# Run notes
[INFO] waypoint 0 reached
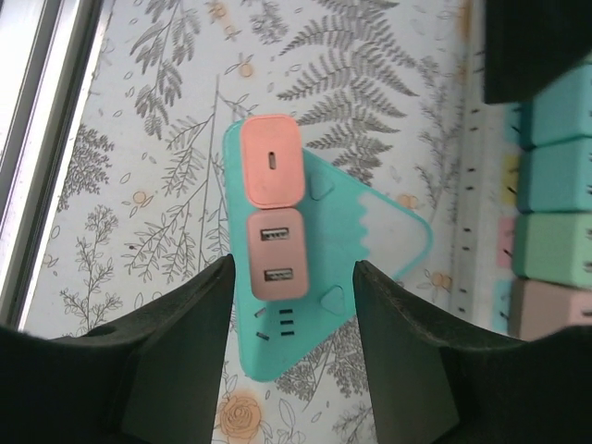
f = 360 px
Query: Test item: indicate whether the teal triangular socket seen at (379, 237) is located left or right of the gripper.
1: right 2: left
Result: 1
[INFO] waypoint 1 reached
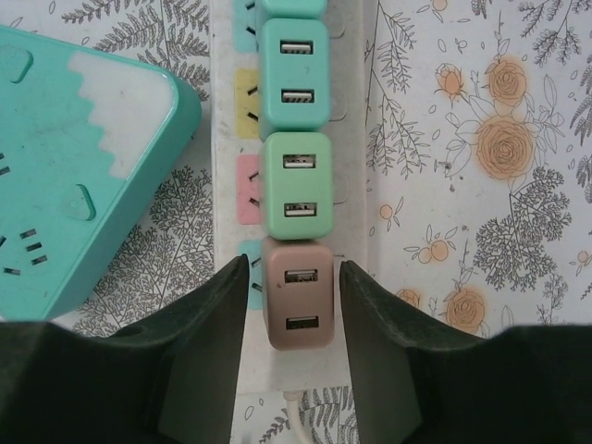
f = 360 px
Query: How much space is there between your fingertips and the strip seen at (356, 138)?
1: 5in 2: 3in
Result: 2
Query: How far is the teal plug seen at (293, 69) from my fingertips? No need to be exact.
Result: 3in
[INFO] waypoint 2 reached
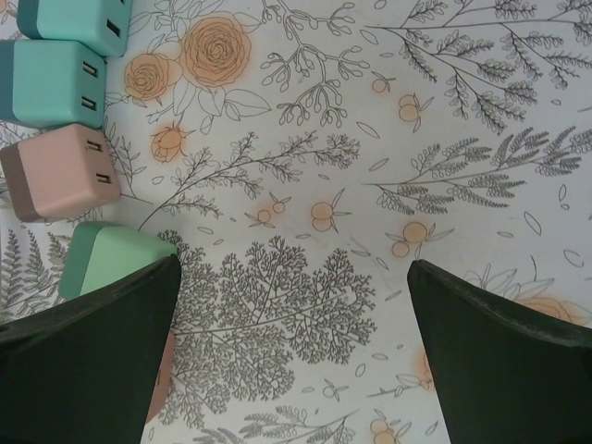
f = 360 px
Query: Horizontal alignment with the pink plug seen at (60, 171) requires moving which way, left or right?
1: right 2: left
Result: 2
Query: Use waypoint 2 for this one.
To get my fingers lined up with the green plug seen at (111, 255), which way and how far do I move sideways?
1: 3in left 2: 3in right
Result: 1
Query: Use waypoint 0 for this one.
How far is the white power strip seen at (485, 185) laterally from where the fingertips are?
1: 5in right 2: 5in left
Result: 1
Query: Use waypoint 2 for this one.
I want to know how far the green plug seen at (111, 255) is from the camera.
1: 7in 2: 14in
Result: 1
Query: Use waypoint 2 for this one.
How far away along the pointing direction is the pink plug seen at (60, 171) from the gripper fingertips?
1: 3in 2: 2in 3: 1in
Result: 2
